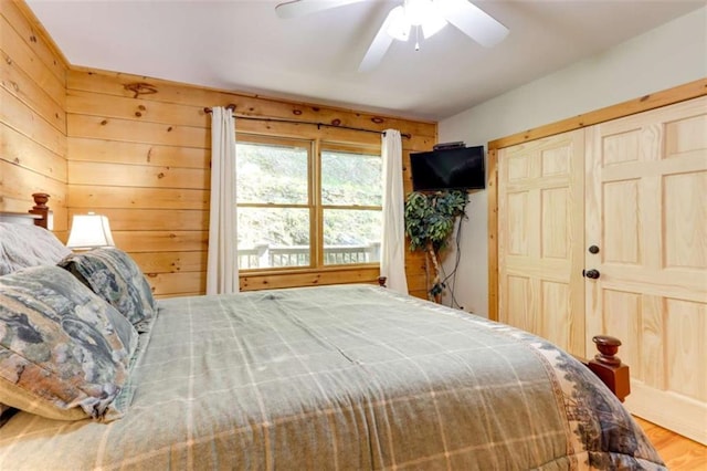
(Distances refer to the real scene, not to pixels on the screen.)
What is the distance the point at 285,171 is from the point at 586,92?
8.52 feet

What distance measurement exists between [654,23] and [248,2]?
7.97 ft

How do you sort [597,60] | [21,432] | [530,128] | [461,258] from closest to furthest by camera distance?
[21,432], [597,60], [530,128], [461,258]

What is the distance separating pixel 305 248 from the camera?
353 cm

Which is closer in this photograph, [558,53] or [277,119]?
[558,53]

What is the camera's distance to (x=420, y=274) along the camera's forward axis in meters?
4.03

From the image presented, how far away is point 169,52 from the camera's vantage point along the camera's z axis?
2.42m

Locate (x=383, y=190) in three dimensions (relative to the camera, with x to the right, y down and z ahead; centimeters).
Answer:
(33, -48, 372)

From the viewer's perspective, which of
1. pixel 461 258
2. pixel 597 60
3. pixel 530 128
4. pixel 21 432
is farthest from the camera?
pixel 461 258

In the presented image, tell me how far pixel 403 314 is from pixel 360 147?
2530mm

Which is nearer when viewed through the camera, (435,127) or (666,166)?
(666,166)

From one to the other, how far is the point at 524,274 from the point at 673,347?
3.66 ft

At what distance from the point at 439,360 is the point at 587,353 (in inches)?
85.1

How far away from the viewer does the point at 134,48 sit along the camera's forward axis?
2.36 meters

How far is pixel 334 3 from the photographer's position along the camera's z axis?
162 cm

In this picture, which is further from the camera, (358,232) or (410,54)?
(358,232)

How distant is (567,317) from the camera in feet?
8.82

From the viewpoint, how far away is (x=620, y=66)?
2.33 m

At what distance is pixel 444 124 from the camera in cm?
395

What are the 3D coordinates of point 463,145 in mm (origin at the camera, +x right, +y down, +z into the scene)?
(1122, -919, 3514)

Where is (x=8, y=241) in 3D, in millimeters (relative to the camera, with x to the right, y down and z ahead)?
(-1239, 22, 1235)

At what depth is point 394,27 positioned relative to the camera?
69.6 inches

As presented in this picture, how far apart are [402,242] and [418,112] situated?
4.66ft
